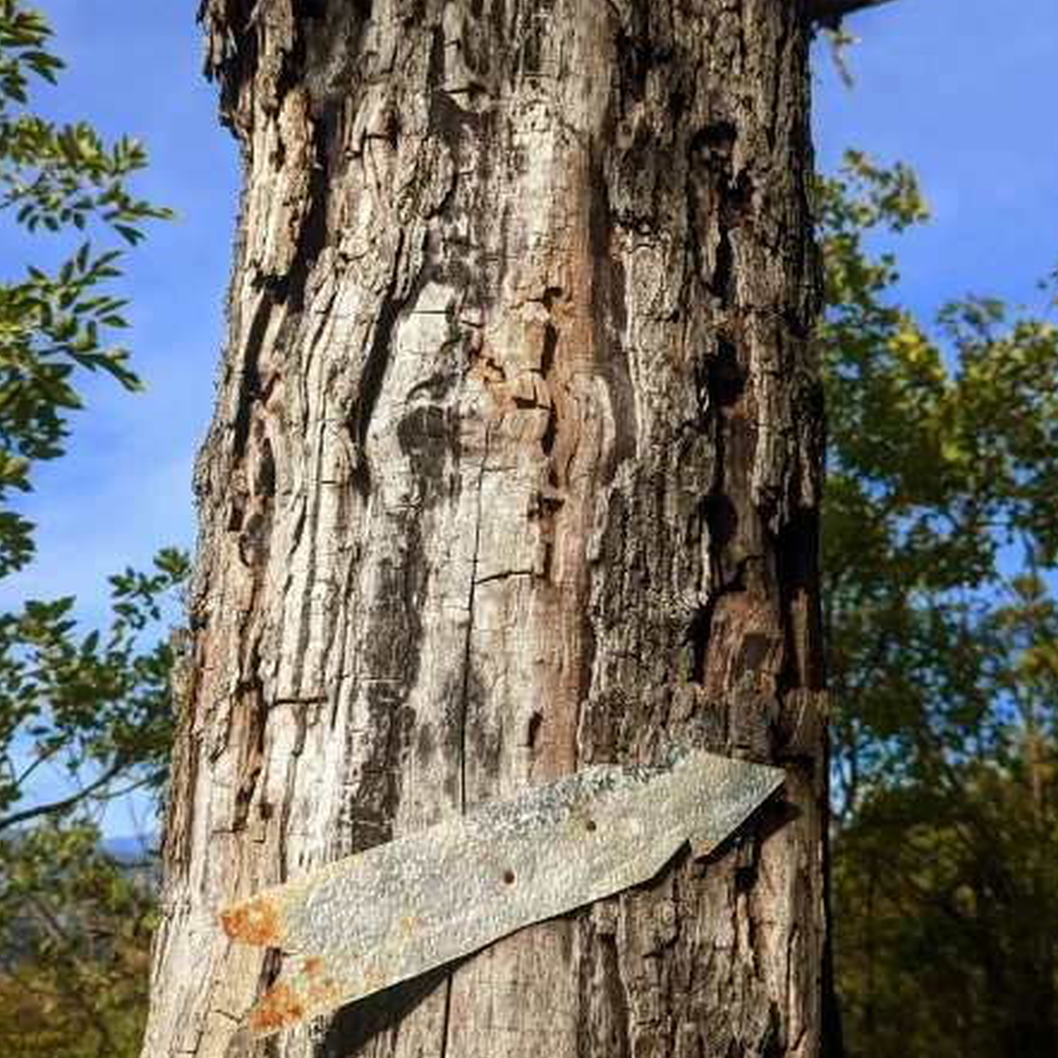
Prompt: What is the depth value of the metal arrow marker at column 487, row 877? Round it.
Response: 0.91 meters

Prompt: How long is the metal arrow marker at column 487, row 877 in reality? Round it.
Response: 0.30 meters

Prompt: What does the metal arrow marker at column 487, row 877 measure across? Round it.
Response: 0.06 meters

